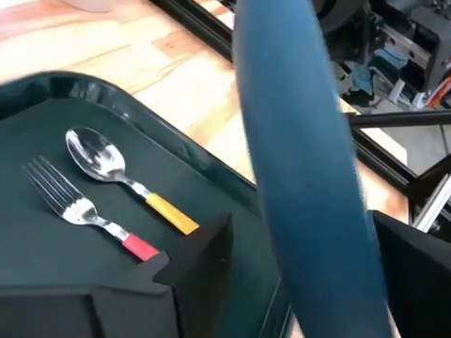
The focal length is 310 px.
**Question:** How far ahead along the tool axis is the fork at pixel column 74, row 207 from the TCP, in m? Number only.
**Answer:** 0.145

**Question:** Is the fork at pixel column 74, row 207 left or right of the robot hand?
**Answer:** left

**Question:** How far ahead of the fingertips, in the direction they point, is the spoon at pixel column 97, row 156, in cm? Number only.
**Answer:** 18.6

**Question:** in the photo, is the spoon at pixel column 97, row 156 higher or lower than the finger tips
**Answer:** Higher

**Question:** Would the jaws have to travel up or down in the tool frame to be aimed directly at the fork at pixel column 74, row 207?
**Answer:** down

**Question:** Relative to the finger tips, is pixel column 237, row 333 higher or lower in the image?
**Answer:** Lower

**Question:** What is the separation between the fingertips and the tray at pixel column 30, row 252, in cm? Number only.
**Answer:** 23.9

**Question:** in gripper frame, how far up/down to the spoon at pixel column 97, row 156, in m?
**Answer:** 0.031 down

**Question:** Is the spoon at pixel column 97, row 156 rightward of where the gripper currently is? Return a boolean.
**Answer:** False

